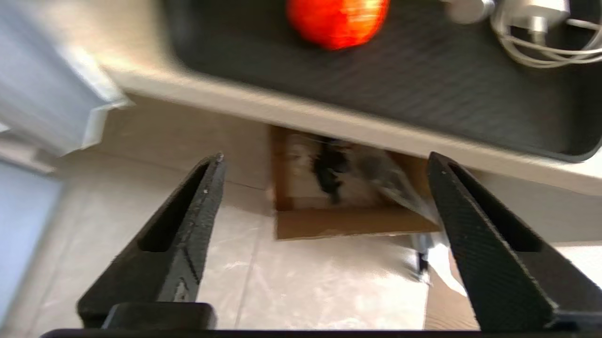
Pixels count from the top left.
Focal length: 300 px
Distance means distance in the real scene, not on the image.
est. distance the spot at pixel (267,195) to the spot at pixel (86,251) ... 615 mm
the spot at pixel (267,195) depth ... 1106 mm
closer: the tray at (423,88) or the spot at pixel (372,246) ... The tray at (423,88)
the spot at pixel (30,260) camera range ... 945 mm
the tray at (423,88)–the spot at pixel (372,246) distance ... 894 mm
distance between the spot at pixel (71,179) and the spot at pixel (30,260) ... 275 mm
